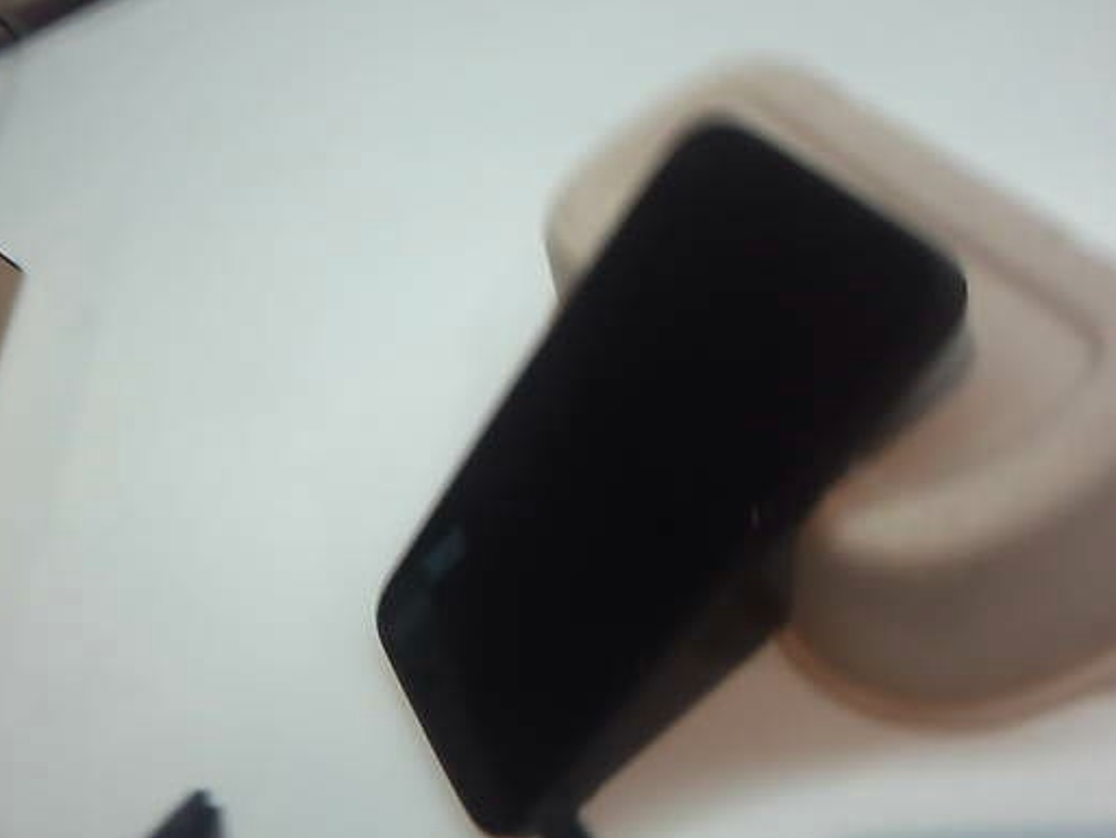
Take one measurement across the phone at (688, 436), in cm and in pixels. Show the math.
Real size: about 16.4 cm
Edge pixels: (459, 795), (846, 192)
Apparent size = sqrt((846 - 459)^2 + (795 - 192)^2) = 717 px
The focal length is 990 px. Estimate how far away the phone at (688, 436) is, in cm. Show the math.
Depth = focal length * real size / apparent size = 990 * 16.4 / 717 = 22.6 cm
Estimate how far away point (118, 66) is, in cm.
57.7
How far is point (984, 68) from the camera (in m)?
0.30
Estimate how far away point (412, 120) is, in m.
0.42
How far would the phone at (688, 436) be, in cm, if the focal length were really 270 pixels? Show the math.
Depth = focal length * real size / apparent size = 270 * 16.4 / 717 = 6.2 cm
